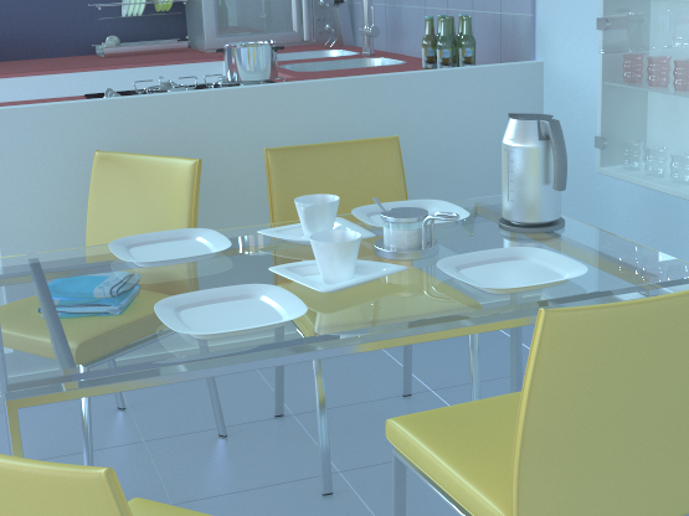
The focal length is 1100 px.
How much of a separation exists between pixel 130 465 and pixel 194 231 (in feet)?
2.20

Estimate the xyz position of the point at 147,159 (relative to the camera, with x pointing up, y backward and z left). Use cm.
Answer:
(24, -264, 48)

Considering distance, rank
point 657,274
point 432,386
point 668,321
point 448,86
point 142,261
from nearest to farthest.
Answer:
1. point 668,321
2. point 657,274
3. point 142,261
4. point 432,386
5. point 448,86

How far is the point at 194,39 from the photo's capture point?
4961mm

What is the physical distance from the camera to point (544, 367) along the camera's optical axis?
1.44 meters

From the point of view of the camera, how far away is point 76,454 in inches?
105

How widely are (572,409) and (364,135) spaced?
5.92ft

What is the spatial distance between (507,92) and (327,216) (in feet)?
4.31

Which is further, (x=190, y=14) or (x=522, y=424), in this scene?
(x=190, y=14)

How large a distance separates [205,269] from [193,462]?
73 centimetres

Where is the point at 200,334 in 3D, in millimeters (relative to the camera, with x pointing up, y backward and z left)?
(-113, -1625, 214)

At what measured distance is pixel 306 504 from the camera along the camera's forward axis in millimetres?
2379

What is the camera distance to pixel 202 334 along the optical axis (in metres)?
1.62

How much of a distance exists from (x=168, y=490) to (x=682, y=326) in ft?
4.49

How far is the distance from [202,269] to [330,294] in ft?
0.99

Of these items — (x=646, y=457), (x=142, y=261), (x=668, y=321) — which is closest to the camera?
(x=668, y=321)

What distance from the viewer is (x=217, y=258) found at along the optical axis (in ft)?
6.92

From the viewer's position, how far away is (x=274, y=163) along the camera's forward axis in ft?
8.66

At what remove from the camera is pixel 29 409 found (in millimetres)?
2939

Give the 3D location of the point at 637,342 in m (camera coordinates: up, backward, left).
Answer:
(-0.11, -1.45, -0.38)

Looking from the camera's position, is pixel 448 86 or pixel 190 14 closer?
pixel 448 86

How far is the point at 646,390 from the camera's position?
1506mm
